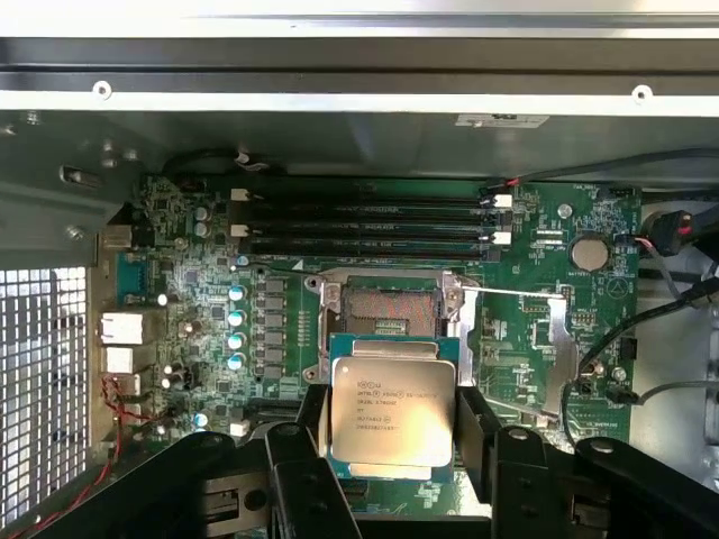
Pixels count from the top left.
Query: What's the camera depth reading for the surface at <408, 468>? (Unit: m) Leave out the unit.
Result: 0.140
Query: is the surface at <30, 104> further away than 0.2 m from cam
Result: no
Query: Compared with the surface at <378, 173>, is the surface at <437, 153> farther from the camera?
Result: no
